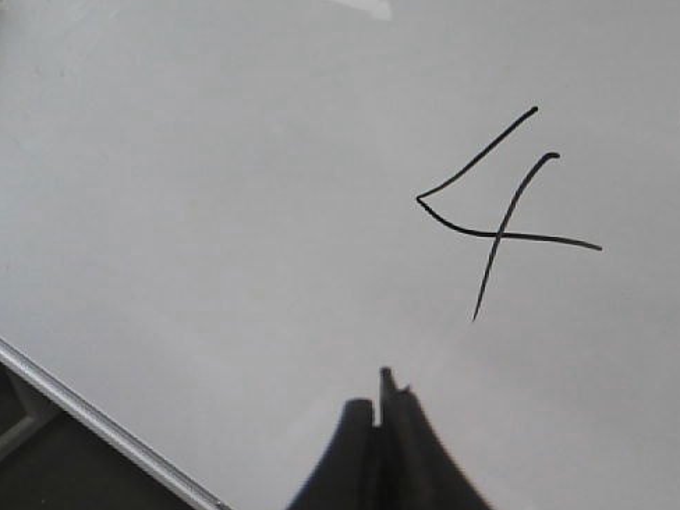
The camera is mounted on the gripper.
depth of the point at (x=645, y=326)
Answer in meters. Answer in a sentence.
Its depth is about 0.328m.
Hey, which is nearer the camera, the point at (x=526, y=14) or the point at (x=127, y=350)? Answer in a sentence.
The point at (x=526, y=14) is closest.
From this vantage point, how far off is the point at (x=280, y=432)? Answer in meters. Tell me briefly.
0.444m or so.
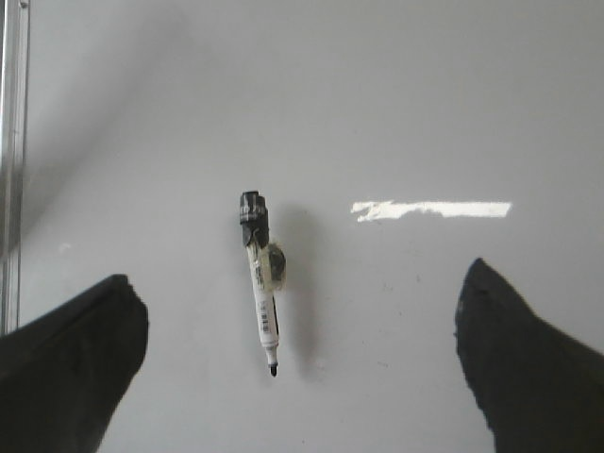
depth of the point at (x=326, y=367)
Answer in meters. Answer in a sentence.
Its depth is about 0.365m.
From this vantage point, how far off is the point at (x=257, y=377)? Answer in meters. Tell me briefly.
0.368m or so.
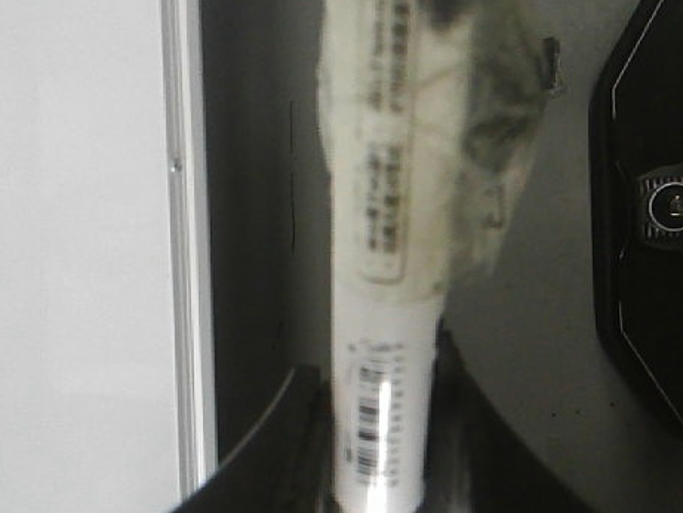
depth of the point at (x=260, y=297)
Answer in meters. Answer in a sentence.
Its depth is about 1.014m.
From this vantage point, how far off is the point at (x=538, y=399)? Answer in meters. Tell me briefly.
0.933m or so.
